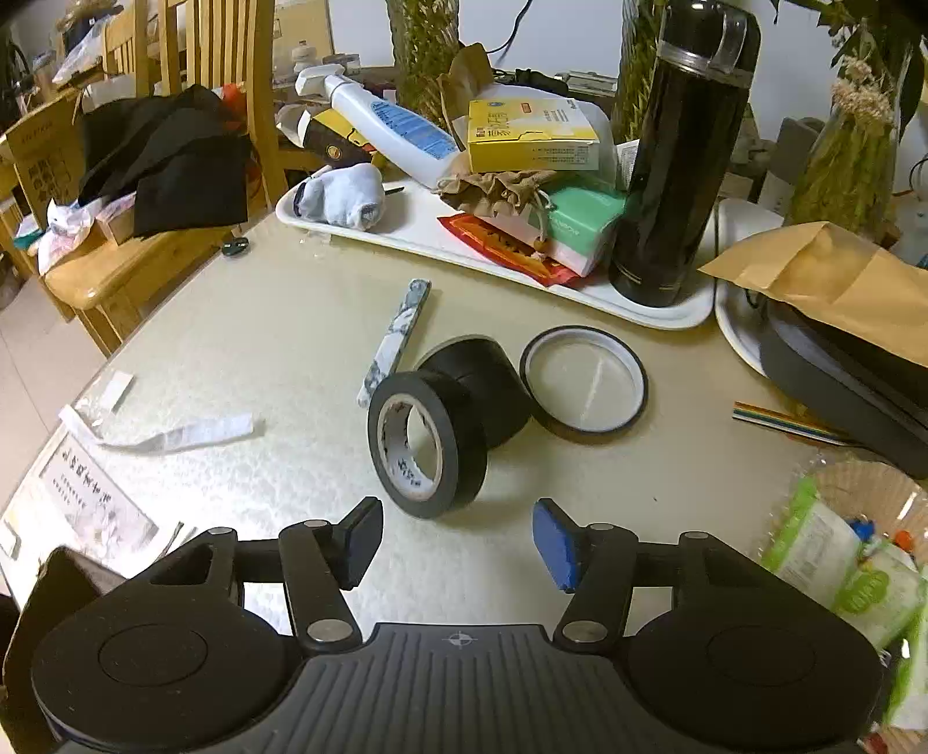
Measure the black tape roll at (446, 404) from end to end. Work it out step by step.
Physical size ≈ 6.6 cm
Edge pixels: (404, 372), (448, 509)
Size in pixels = √((448 − 404)² + (509 − 372)²) = 144 px
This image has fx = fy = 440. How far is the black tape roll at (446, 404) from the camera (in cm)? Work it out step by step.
Distance from the camera = focal length × physical size ÷ size in pixels = 440 × 6.6 ÷ 144 = 20.2 cm
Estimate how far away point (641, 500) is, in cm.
22.9
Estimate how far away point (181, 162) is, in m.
0.474
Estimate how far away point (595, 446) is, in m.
0.250
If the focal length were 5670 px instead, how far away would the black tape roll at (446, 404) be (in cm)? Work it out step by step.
Distance from the camera = focal length × physical size ÷ size in pixels = 5670 × 6.6 ÷ 144 = 259.9 cm
